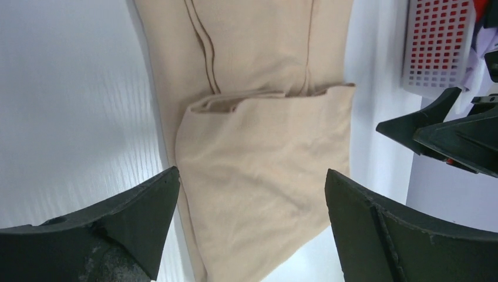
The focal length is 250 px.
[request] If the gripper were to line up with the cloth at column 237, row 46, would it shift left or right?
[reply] Left.
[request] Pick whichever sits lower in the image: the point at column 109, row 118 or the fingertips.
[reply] The fingertips.
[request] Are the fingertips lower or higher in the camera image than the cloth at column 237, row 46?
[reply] Lower.
